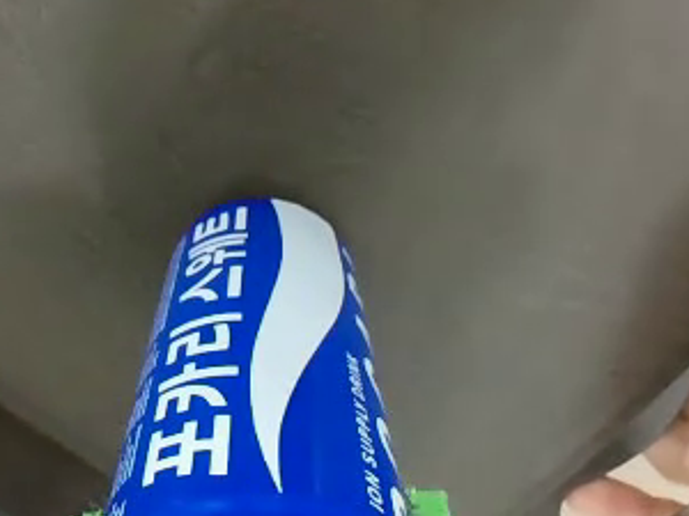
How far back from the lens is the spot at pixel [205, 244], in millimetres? 201 millimetres
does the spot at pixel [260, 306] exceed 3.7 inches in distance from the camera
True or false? true
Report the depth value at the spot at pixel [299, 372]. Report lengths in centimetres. 14.7 centimetres
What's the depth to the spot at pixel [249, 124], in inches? 8.9 inches
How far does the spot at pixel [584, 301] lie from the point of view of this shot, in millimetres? 260 millimetres
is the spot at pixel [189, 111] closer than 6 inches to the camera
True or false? false
